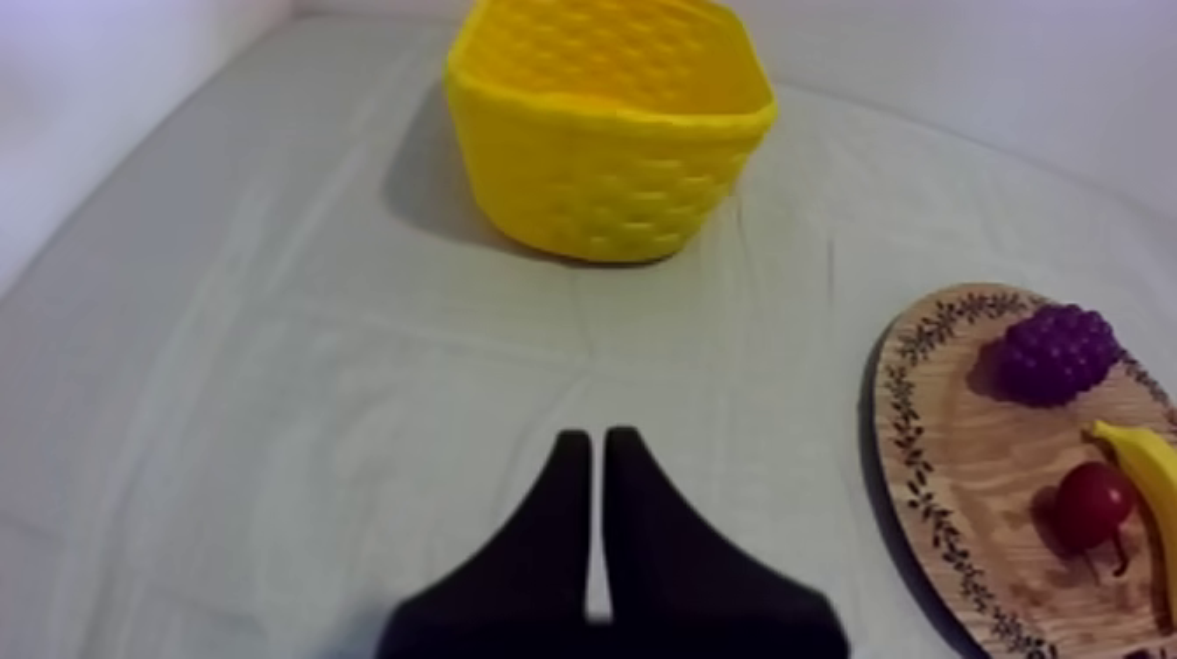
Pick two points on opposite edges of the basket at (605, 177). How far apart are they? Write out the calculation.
Real size ≈ 17.5 cm
Edges: (456, 131), (768, 131)
Size in pixels = 768 - 456 = 312 px
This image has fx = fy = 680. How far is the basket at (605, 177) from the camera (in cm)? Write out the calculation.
Distance = focal length × real size / size in pixels = 680 × 17.5 / 312 = 38.1 cm
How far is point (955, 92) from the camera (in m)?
0.613
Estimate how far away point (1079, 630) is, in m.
0.266
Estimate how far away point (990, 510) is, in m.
0.325
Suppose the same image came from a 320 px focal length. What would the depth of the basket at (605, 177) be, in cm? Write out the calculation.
Distance = focal length × real size / size in pixels = 320 × 17.5 / 312 = 17.9 cm
